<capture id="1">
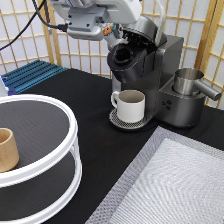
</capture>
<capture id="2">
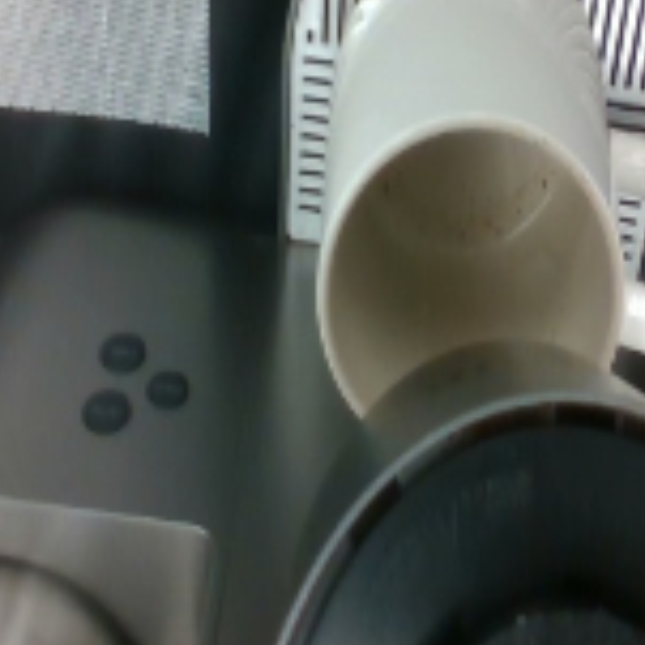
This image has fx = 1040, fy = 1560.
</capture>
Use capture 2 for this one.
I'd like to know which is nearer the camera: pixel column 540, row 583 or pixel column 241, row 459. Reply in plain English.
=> Pixel column 540, row 583 is the nearer one.
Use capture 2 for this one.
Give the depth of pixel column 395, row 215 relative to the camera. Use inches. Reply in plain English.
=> Roughly 15.9 inches.
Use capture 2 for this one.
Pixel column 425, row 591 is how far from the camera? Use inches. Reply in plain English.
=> Maybe 6.6 inches.
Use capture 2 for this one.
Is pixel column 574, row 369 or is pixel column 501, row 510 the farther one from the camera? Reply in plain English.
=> Pixel column 574, row 369 lies farther out.
